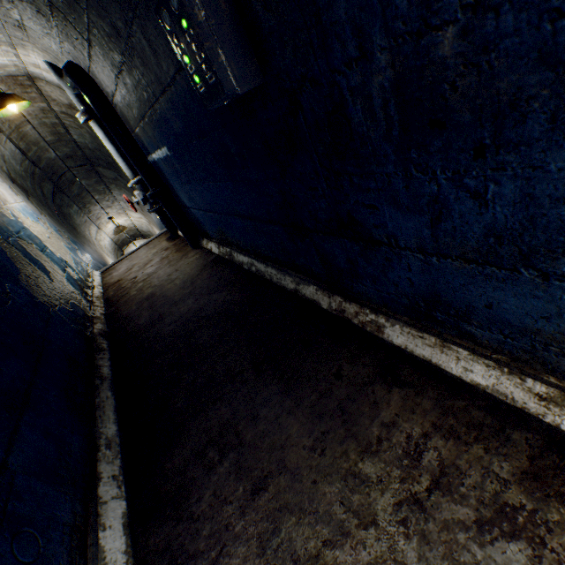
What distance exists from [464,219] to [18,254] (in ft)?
12.2

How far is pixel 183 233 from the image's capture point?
4.09 m

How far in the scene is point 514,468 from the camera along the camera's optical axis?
0.96 meters

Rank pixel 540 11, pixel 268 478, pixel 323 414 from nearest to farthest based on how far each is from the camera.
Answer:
pixel 540 11 → pixel 268 478 → pixel 323 414

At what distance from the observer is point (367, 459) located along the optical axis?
116 cm

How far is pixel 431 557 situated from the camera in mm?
885

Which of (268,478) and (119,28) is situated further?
(119,28)

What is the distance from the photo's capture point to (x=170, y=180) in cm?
342

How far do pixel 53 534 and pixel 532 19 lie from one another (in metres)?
2.07

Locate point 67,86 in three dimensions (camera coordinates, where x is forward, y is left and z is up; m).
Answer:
(3.51, 2.67, 2.44)

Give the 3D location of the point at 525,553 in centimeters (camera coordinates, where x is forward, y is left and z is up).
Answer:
(82, -70, -78)

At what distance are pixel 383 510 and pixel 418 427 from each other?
337 mm

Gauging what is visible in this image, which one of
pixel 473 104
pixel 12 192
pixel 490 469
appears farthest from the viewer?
pixel 12 192

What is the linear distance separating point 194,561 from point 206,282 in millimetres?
2369

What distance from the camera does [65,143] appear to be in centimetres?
558

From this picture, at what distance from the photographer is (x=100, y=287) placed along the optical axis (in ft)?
14.9

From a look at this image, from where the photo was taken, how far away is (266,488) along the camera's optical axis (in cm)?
124

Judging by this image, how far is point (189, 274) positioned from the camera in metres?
3.53

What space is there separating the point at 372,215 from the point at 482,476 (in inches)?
39.9

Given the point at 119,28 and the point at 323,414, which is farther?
the point at 119,28

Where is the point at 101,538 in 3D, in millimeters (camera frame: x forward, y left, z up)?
(1245, 800, -1126)

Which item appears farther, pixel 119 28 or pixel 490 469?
pixel 119 28

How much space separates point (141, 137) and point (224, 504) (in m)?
3.51
